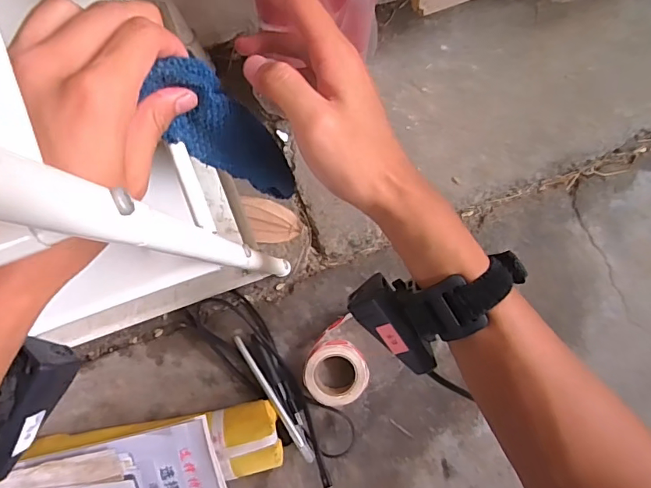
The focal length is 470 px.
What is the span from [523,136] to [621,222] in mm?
145

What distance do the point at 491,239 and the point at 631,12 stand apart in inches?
12.00

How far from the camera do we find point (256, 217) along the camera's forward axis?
509mm

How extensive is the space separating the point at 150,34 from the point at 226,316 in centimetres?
34.3

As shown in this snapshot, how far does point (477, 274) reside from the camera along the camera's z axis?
267 millimetres

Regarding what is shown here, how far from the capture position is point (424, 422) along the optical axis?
0.50 m

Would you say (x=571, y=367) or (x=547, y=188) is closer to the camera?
(x=571, y=367)

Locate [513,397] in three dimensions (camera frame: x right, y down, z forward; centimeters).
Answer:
(10.9, 8.9, 26.8)

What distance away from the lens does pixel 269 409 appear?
48.1 centimetres

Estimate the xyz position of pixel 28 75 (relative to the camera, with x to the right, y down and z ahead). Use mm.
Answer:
(-120, -68, 202)

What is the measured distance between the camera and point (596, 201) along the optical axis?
50.9cm

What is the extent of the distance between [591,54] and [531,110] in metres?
0.09

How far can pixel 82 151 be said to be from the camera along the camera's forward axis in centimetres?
20.6

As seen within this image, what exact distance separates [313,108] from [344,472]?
404mm

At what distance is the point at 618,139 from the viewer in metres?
0.51

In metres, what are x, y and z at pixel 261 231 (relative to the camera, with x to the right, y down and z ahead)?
(-0.067, -0.013, 0.508)

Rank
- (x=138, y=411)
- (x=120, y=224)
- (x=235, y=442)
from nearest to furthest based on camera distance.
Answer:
1. (x=120, y=224)
2. (x=235, y=442)
3. (x=138, y=411)

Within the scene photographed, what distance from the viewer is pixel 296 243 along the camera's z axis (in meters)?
0.52

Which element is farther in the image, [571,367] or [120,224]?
[571,367]

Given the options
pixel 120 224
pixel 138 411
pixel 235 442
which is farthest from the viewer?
pixel 138 411

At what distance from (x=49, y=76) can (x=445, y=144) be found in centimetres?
39.5

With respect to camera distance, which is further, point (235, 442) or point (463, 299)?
point (235, 442)

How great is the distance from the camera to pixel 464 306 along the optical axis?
0.872 feet
